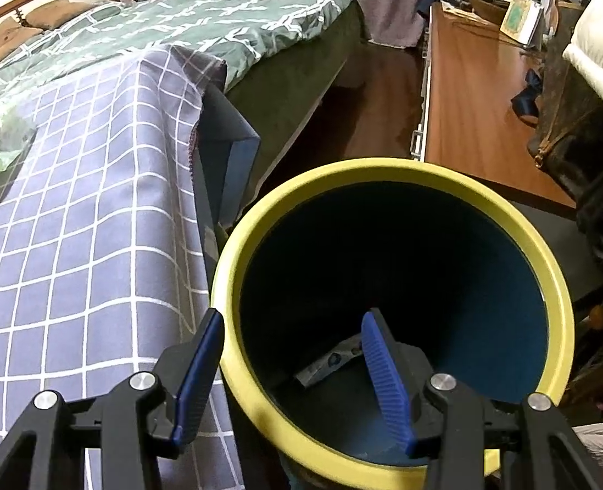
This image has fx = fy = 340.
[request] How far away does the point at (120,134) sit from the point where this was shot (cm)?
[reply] 20.5 cm
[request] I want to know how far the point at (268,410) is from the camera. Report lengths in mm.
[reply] 143 mm
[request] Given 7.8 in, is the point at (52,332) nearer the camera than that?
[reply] yes
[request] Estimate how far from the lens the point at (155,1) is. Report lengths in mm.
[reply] 1656 mm
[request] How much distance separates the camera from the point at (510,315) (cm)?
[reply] 22.4 cm
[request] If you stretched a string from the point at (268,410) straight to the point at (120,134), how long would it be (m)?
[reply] 0.201 m
